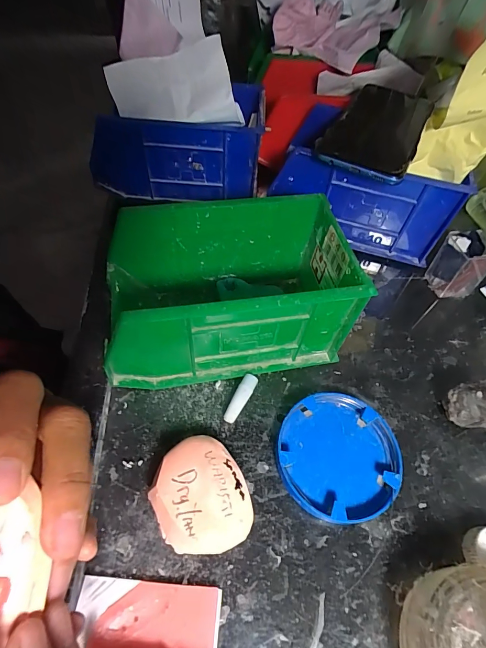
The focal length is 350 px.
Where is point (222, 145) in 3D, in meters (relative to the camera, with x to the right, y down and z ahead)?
(-0.019, -0.170, 0.330)

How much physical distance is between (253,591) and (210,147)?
35.1 centimetres

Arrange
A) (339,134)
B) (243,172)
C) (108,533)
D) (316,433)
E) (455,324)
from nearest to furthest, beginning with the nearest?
(108,533) < (316,433) < (455,324) < (243,172) < (339,134)

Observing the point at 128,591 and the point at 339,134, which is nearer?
the point at 128,591

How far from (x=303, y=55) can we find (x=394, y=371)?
0.419 metres

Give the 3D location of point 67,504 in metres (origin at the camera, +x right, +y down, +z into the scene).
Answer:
(-0.057, 0.058, 0.112)

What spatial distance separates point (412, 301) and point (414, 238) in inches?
2.74

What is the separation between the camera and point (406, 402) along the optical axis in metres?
0.265

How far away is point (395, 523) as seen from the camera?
21.7 centimetres

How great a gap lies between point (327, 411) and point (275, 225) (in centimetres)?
14.6

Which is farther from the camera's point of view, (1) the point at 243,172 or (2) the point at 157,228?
(1) the point at 243,172

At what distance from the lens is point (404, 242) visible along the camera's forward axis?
1.102 feet

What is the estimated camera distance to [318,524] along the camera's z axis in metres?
0.216

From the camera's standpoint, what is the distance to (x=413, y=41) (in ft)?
1.392

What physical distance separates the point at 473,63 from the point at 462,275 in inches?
6.12

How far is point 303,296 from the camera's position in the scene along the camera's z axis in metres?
0.201

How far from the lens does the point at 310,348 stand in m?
0.265

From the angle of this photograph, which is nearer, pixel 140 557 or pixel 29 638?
pixel 29 638

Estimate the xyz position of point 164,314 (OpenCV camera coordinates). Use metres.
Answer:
(-0.043, -0.005, 0.188)

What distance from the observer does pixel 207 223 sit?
255mm

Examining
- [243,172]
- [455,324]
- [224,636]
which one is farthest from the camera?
[243,172]

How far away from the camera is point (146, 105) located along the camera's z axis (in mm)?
313

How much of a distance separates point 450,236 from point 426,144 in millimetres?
80
